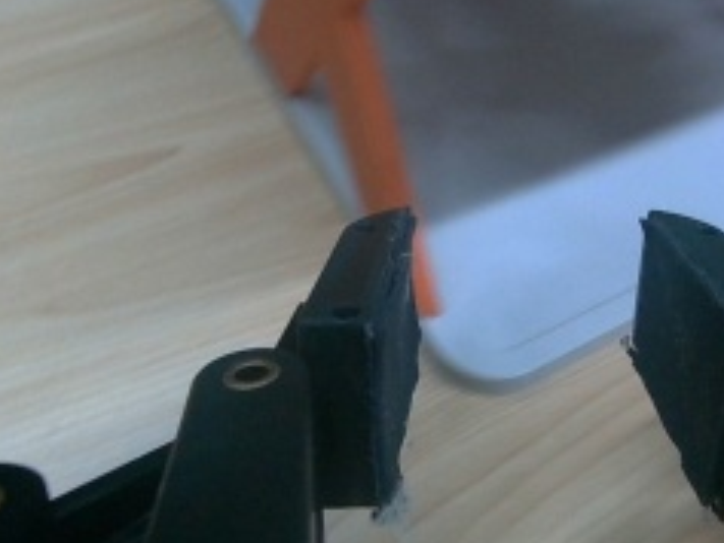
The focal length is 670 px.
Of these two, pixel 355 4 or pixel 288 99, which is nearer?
pixel 355 4

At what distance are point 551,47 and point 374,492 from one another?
0.835 ft

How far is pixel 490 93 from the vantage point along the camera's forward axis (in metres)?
0.27

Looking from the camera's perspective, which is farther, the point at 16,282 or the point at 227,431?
the point at 16,282

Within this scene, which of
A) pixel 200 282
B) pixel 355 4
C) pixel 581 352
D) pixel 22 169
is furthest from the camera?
pixel 22 169

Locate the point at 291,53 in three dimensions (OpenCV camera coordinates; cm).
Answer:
(-2.4, -7.6, 23.5)

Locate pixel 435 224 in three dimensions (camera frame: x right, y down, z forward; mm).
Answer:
(26, -17, 231)

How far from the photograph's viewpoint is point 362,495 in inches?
3.25

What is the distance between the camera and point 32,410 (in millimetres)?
206

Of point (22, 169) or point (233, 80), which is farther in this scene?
point (233, 80)

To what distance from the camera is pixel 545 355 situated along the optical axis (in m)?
0.20

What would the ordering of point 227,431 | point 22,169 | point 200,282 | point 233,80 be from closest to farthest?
point 227,431 → point 200,282 → point 22,169 → point 233,80

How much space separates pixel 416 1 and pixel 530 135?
0.10m

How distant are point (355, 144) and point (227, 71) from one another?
113 mm

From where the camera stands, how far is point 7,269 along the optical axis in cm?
23.2

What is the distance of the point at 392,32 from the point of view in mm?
289

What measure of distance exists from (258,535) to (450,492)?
0.471 feet

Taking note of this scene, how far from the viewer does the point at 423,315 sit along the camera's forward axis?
0.21 m

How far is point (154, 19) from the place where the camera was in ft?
0.99

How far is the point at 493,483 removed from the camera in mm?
189

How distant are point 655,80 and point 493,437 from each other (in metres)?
0.18

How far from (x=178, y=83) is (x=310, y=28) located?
0.10 meters

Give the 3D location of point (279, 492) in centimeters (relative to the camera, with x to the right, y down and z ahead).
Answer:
(-0.7, 1.9, 5.9)
